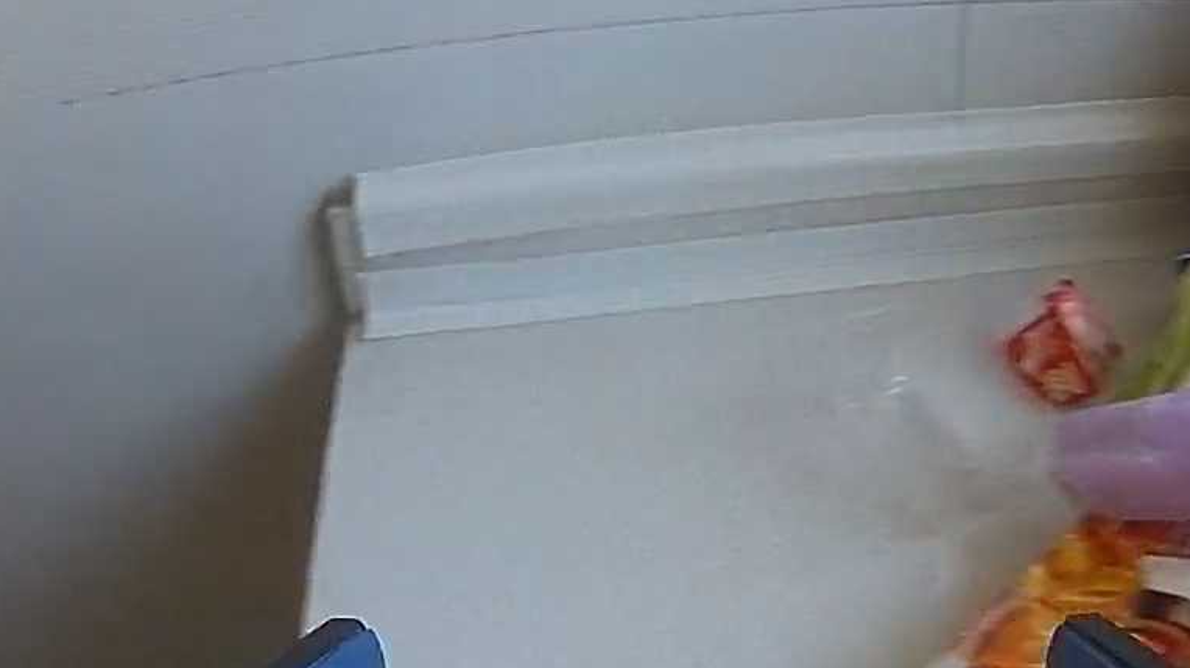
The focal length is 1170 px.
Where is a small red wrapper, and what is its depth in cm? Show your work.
Pixel: (1067, 354)
Endpoints: (1029, 385), (1097, 316)
Apparent span = sqrt((1097 - 1029)^2 + (385 - 316)^2) = 97 px
Actual span: about 3.6 cm
Distance = focal length * actual span / apparent span = 1170 * 3.6 / 97 = 43.4 cm
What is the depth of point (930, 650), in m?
0.323
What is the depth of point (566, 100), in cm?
44.1
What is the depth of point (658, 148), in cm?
45.4
